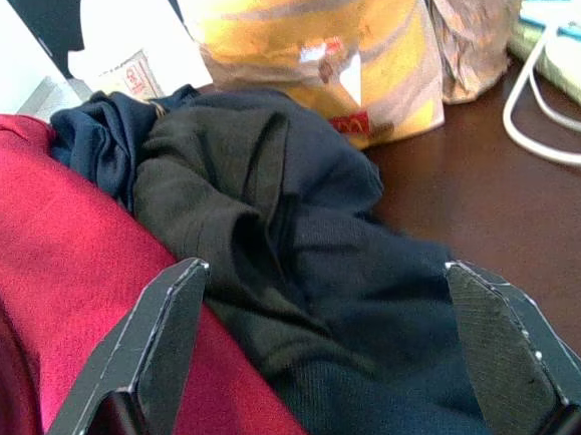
Q1. How much distance lies between the spot at [540, 103] and the red garment at [59, 240], point to point?
A1. 41.7 cm.

Q2. Range to the red garment at [59, 240]?
A2. 15.1 cm.

Q3. What's the length of the vector from the spot at [173, 416] to the spot at [158, 231]?
A3. 9.9 cm.

Q4. What is the Euclidean distance between the spot at [243, 211] and the spot at [367, 342]?
A4. 7.8 cm.

